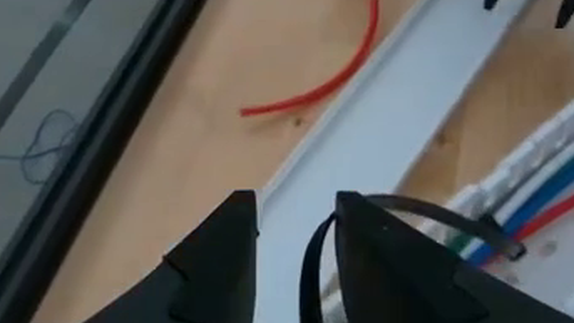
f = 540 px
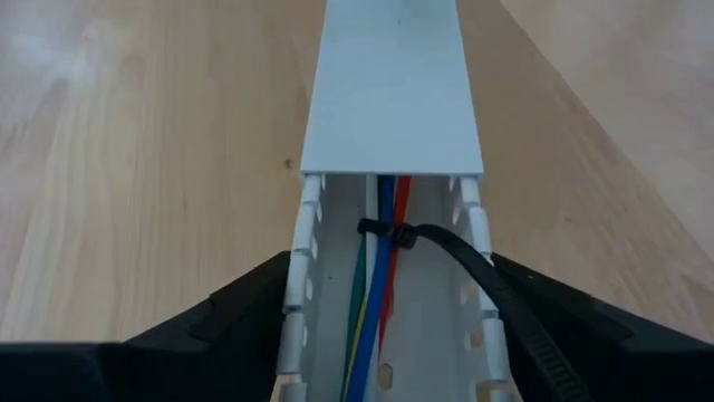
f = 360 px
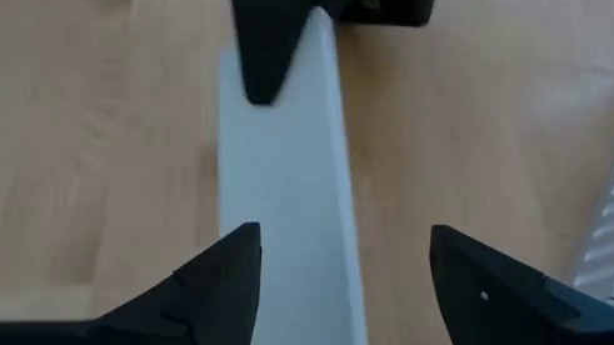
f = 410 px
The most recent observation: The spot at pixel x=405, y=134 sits 22.6 cm from the camera.
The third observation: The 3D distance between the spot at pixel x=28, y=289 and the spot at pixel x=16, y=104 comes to 9.6 cm.
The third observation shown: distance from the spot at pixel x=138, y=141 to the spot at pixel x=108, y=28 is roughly 7.8 cm
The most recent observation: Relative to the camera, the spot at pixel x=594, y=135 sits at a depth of 24.1 cm.
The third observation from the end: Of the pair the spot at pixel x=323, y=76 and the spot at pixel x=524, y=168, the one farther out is the spot at pixel x=323, y=76.
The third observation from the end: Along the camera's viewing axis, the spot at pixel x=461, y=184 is 24.8 cm out.
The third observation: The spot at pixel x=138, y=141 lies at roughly 20.2 cm from the camera.
